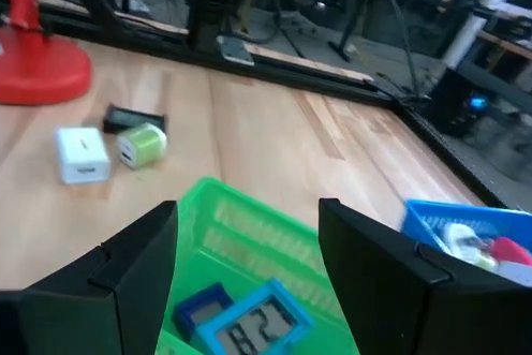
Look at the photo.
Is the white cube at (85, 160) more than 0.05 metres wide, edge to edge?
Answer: No
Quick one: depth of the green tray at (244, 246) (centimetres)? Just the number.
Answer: 24.6
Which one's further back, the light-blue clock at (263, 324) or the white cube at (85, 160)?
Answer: white cube
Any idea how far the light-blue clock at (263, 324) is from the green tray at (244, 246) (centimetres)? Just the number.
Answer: 6.1
